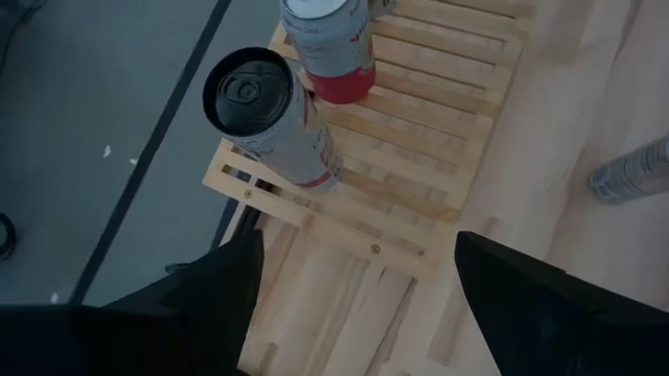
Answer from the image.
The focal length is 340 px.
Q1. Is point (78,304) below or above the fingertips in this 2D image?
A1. below

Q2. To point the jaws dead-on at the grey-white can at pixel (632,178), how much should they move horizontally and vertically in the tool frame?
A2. 305 millimeters right, then 53 millimeters down

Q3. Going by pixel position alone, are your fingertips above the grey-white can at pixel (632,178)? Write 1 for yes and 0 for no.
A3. 0

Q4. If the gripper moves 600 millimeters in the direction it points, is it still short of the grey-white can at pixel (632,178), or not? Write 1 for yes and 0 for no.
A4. 0

